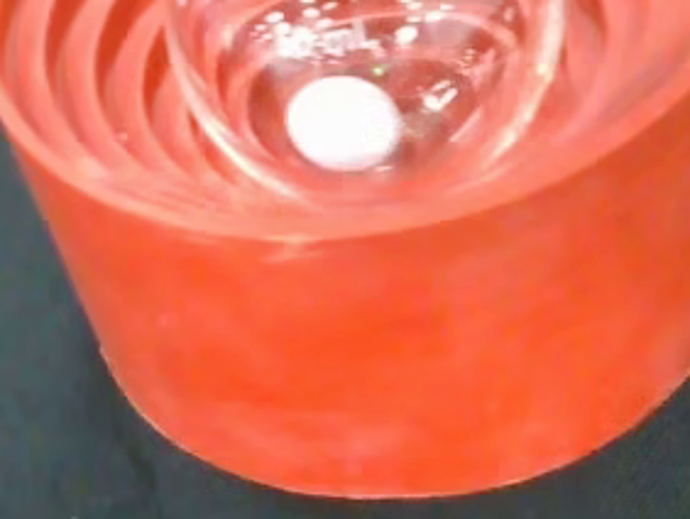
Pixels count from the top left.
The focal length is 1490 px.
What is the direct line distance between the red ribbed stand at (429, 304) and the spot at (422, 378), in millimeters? Looks like 12 millimeters.
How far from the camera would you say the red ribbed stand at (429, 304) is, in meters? 0.16 meters from the camera.
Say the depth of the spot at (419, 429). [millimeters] Depth: 175 millimeters.
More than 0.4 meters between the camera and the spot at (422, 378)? No
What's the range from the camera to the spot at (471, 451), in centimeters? Approximately 18 centimeters.
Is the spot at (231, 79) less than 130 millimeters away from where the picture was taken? No
